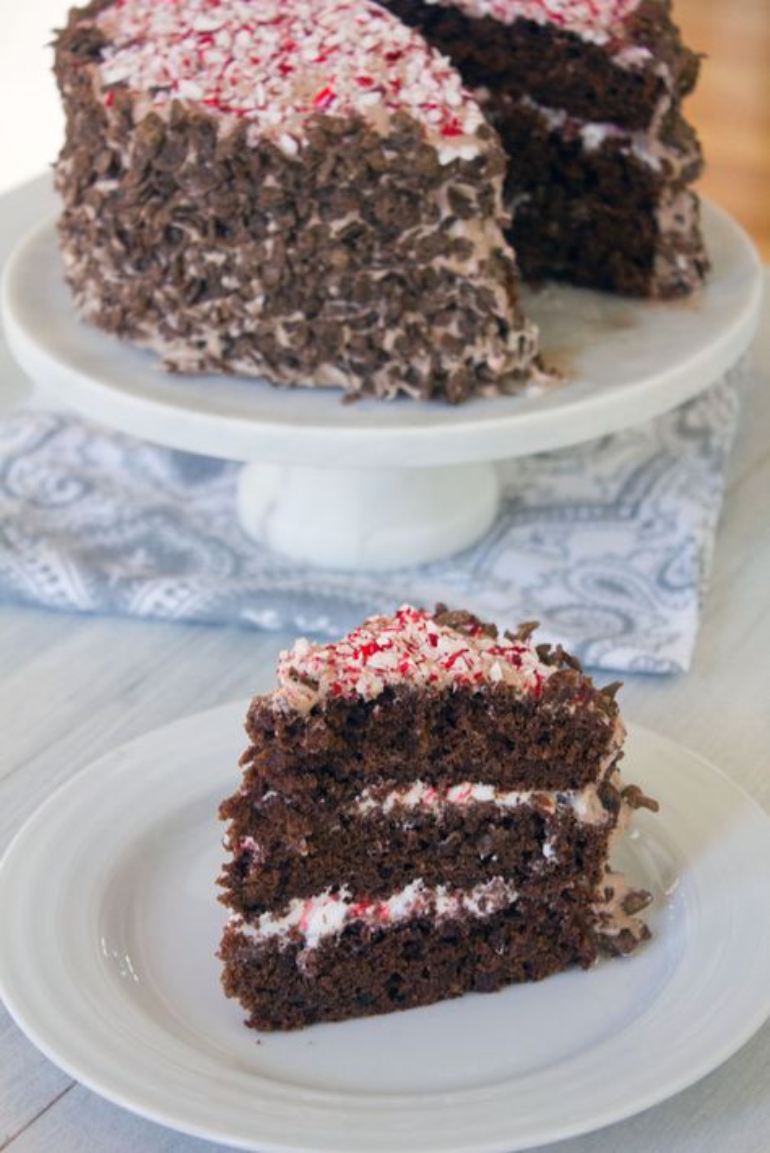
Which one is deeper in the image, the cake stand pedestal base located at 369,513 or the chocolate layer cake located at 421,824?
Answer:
The cake stand pedestal base.
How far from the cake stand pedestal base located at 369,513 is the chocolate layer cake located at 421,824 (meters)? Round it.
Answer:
0.28 m.
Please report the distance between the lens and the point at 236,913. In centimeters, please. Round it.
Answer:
78 cm.
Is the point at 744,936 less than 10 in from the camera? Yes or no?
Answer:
No.
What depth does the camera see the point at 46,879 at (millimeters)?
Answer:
784 mm.
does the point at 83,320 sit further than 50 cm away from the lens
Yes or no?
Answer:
Yes.
